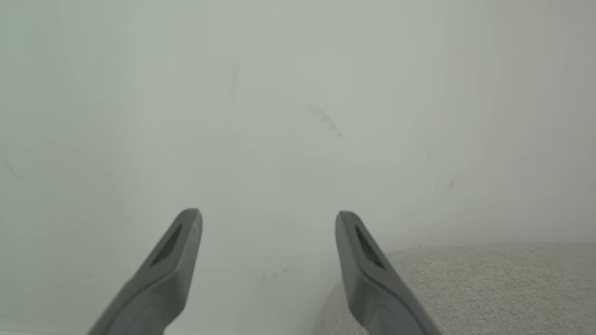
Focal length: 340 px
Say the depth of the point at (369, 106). I'd estimate 410 millimeters.
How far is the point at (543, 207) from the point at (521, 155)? Around 82 millimeters, point to point.
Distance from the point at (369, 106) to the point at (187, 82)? Around 215 millimeters.
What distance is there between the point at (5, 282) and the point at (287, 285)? Best guess: 459 millimeters.
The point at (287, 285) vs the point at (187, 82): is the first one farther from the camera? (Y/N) Y.
